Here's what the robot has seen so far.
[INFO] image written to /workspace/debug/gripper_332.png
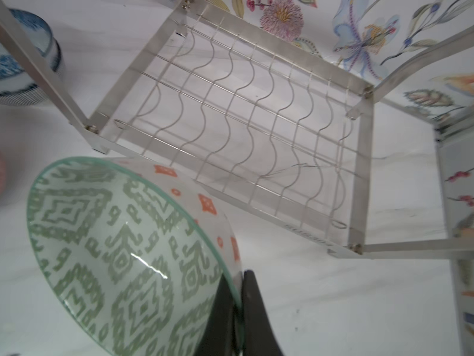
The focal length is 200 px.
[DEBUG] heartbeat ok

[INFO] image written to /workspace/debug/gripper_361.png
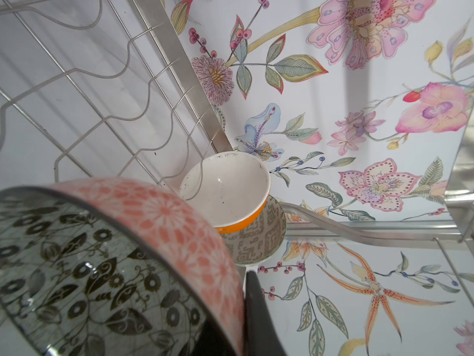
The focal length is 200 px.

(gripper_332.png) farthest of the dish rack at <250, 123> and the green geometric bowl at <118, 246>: The dish rack
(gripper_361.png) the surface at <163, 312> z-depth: 11.0cm
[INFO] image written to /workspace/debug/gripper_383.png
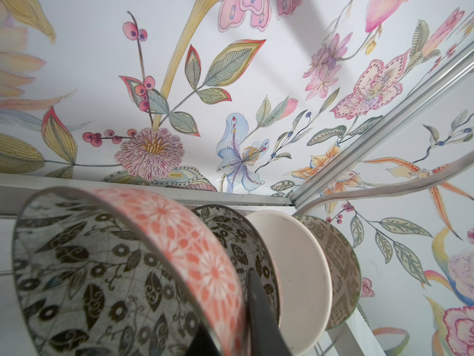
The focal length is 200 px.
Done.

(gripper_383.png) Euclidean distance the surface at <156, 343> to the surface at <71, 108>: 20.3cm
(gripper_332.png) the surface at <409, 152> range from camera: 42.0cm
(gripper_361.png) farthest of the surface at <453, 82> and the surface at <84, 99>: The surface at <453, 82>
